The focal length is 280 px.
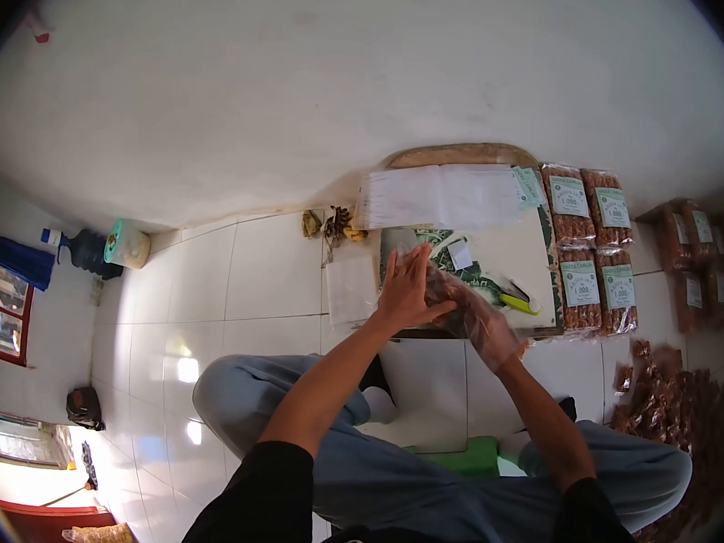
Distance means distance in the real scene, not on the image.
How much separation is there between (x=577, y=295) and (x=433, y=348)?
38.0 cm

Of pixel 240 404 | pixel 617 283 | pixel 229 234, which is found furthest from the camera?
pixel 229 234

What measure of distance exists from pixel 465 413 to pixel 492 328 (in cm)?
32.8

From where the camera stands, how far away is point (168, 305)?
3.441 feet

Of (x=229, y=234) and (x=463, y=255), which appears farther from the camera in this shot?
(x=229, y=234)

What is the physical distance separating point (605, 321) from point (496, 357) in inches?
13.11

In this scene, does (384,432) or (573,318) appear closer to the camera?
(573,318)

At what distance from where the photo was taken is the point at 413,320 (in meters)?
0.500

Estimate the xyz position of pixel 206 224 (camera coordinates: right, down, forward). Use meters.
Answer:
(-0.702, -0.218, 1.125)

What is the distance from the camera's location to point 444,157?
598 millimetres

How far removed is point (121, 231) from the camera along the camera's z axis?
114.5 cm

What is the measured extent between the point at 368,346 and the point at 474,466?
0.345 metres

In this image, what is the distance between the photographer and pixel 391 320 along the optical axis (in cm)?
48.8

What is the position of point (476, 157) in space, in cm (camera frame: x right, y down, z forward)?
(26.1, -26.3, 57.2)

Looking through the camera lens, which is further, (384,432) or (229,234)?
(229,234)

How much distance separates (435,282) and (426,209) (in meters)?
0.180

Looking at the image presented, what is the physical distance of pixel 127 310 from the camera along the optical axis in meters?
1.172

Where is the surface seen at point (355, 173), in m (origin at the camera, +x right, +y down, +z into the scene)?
(-0.018, -0.261, 0.717)

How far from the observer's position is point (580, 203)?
19.18 inches

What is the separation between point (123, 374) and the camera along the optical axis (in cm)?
102.6

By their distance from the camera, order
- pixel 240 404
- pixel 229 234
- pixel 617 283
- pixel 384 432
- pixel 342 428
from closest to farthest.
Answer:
pixel 240 404, pixel 342 428, pixel 617 283, pixel 384 432, pixel 229 234

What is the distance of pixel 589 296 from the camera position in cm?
46.8

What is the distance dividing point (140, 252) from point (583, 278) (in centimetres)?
187.4
